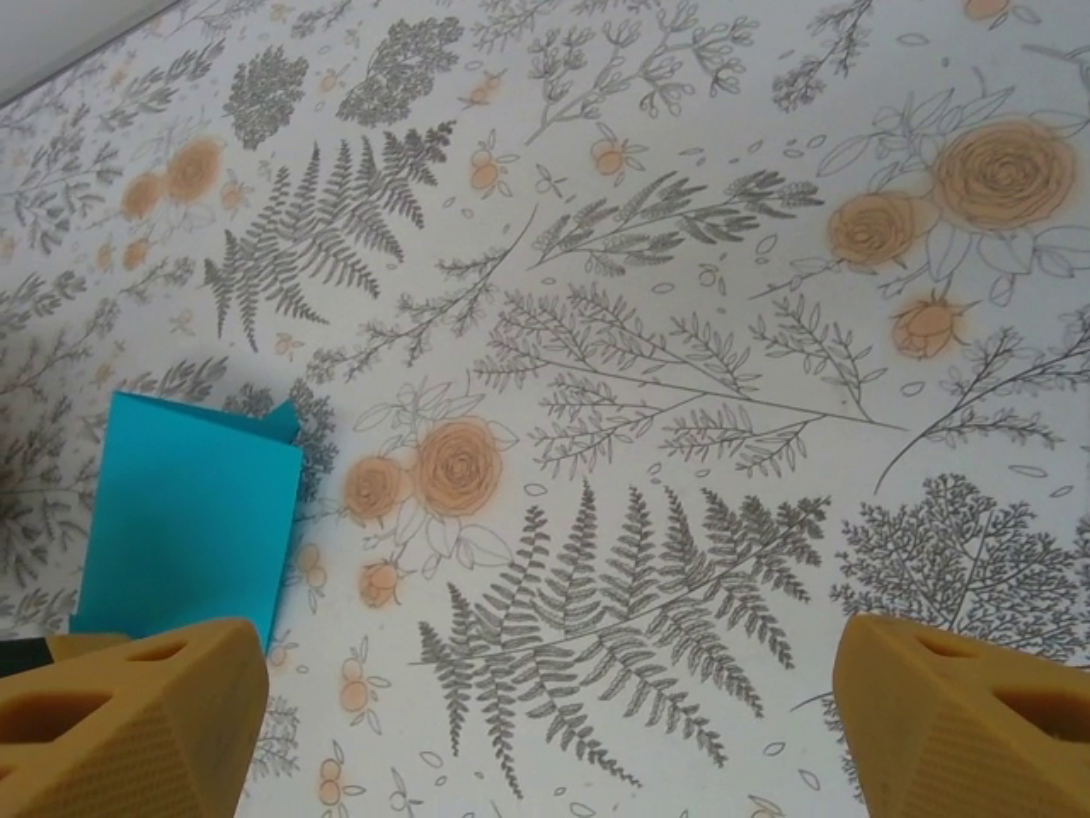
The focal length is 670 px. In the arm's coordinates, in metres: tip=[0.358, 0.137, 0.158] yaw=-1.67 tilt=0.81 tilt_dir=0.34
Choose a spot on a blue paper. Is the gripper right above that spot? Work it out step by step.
Blue paper: pixel (195, 501)
Where the gripper would land: (727, 614)
Error right in the image: about -0.209 m
Error up in the image: about 0.043 m
Image right, in the arm's axes = (cos(yaw), sin(yaw)) = (cos(-1.67), sin(-1.67)) = (-0.099, -0.995)
Image up, in the arm's axes = (-sin(yaw), cos(yaw)) = (0.995, -0.099)
Move = error right * image right + error up * image up = -0.209 * (-0.099, -0.995) + 0.043 * (0.995, -0.099) = (0.063, 0.204) m
Goal = tip + move = (0.358, 0.137) + (0.063, 0.204) = (0.421, 0.341) m
Length of the move = sqrt(0.063^2 + 0.204^2) = 0.214 m
Lined up (within 0.02 m)? 0.214 >= 0.02, so no
